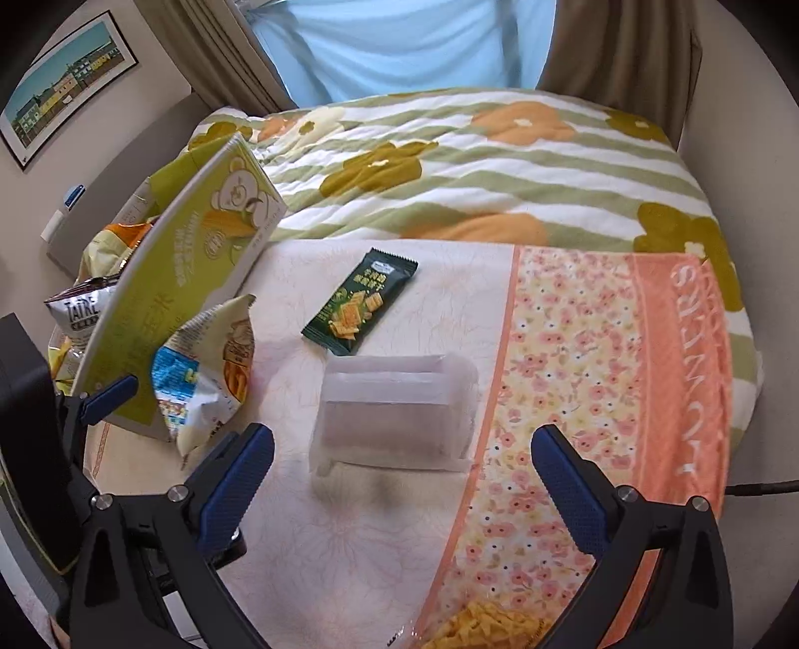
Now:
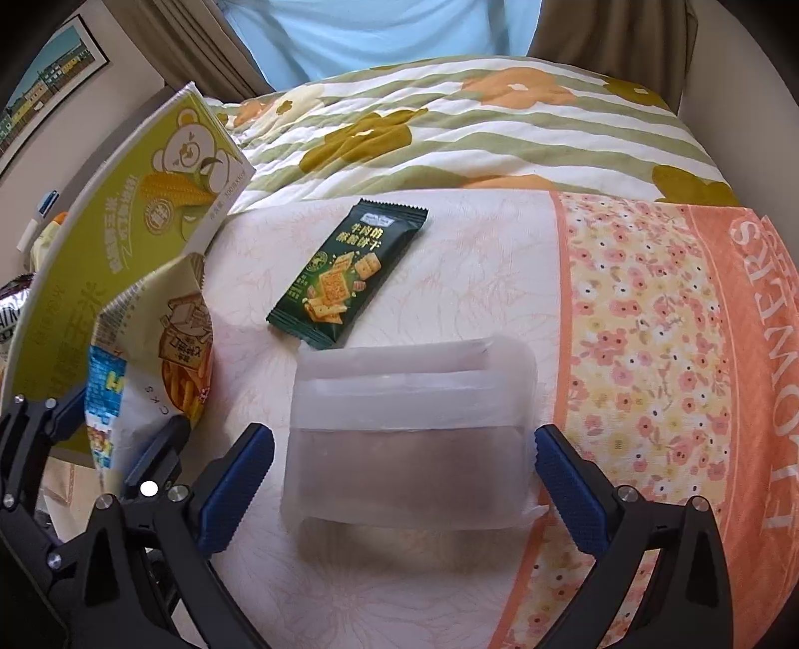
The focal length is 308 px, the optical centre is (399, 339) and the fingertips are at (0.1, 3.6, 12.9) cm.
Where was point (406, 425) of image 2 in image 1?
[390, 400]
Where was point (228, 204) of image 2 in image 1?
[266, 236]
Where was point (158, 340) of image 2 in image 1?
[222, 348]
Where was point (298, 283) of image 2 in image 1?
[325, 309]
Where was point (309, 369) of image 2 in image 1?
[333, 366]
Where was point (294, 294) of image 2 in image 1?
[323, 317]
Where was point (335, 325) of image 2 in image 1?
[350, 340]
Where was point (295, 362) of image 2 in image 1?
[322, 362]
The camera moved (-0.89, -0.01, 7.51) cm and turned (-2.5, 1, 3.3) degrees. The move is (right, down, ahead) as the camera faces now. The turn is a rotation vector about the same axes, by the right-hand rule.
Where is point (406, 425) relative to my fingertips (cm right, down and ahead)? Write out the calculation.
In image 1: (390, 400)
Lens distortion: small
Without the rotation = (390, 400) rotated by (2.5, -1, -3.3) degrees = (388, 387)
Parallax in y = 387 - 425 = -38 px
Pixels from centre = 387 - 339 = 48 px
Depth = (focal length · move down - pixels from centre · move ahead) / parallax = (308 · (-0.01) - 48 · 7.51) / (-38) = (-3.08 - 360.48) / (-38) = -363.56 / (-38) = 9.6 cm
Right of the camera = (x - centre x) · depth / focal length = (406 - 399) · 9.6 / 308 = 0.2 cm
Down from the camera = (y - centre y) · depth / focal length = (425 - 339) · 9.6 / 308 = 2.7 cm
Offset = (right, down, depth) - fingertips = (0.2, 2.7, 9.6) - (0.1, 3.6, 12.9) = (0.1, -0.9, -3.3) cm
Is that point where the fingertips would close? maybe
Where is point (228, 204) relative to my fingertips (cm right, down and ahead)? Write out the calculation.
In image 1: (266, 236)
Lens distortion: too large to triangulate
Depth by eye ≈ 21.6 cm
Right of the camera ≈ -14.7 cm
Down from the camera ≈ -11.6 cm
Offset = (right, down, depth) - fingertips = (-14.7, -11.6, 21.6) - (0.1, 3.6, 12.9) = (-14.8, -15.2, 8.7) cm
Is that point where the fingertips would close? no
